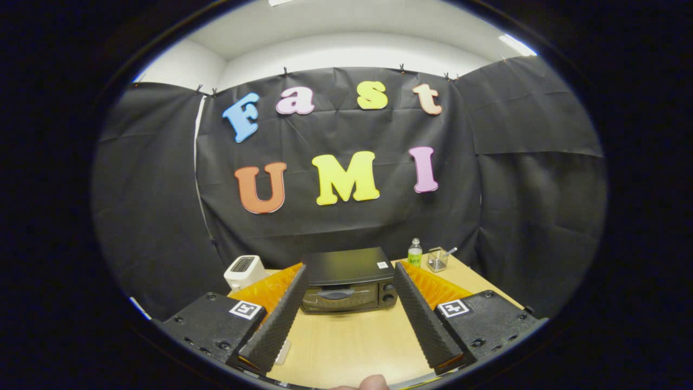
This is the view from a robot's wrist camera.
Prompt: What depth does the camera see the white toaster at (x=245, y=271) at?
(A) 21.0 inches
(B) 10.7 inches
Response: (A)

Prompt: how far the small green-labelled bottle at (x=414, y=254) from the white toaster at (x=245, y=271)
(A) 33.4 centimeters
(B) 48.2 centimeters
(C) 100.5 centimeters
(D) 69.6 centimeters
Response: (D)

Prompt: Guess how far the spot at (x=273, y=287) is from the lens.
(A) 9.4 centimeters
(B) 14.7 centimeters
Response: (A)

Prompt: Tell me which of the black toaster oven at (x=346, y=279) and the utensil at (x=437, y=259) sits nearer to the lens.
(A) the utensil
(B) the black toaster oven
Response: (B)

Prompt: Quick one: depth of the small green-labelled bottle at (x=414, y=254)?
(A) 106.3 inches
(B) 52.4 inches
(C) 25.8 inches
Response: (C)

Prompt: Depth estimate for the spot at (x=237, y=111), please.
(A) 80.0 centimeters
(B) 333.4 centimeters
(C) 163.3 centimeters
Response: (A)

